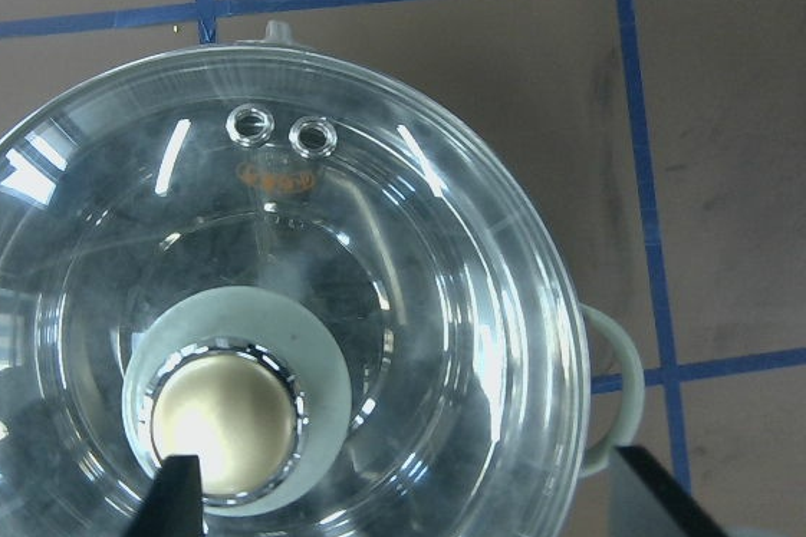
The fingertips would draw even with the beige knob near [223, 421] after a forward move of 0.017 m.
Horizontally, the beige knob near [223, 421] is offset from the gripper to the left.
